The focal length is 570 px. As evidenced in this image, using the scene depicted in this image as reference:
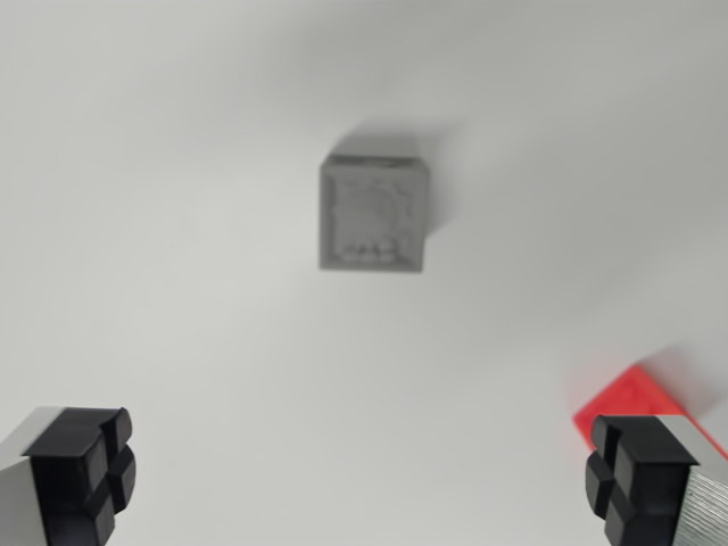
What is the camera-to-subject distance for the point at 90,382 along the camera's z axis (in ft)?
1.235

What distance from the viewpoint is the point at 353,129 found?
32.6cm

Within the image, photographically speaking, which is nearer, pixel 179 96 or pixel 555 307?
pixel 179 96

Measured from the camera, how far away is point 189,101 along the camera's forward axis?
1.059 feet

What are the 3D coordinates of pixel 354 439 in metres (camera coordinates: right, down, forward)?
(-0.013, 0.110, 0.386)

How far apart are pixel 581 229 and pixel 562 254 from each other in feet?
0.060

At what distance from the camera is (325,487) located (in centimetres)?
39.8

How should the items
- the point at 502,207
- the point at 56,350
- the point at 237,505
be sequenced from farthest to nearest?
the point at 237,505
the point at 56,350
the point at 502,207

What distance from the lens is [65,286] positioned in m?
0.357

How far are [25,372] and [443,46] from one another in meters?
0.328

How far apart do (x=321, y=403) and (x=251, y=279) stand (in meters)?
0.094

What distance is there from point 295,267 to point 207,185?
0.070 metres

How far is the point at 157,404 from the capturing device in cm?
38.0

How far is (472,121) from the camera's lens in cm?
32.4

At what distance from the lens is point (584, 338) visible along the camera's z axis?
0.362 m

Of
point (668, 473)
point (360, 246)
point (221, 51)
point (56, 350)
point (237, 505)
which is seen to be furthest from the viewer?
point (237, 505)

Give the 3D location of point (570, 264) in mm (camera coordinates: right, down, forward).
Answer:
(119, -6, 348)

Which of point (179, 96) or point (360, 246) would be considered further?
point (179, 96)

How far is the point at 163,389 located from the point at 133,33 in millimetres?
215

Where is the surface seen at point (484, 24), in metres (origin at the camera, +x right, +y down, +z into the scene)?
(0.059, -0.133, 0.309)

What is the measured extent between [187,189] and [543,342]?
0.236 metres

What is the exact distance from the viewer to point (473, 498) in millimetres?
399

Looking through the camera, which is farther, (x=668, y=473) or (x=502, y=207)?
(x=502, y=207)
